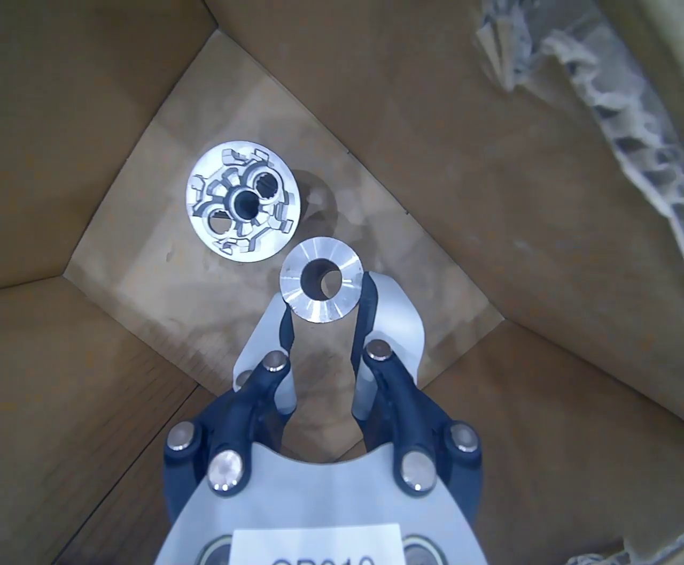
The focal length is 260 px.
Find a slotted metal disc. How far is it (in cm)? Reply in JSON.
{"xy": [241, 213], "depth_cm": 13.2}
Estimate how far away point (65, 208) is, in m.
0.161
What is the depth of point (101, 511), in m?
0.119
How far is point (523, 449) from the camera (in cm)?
13.0
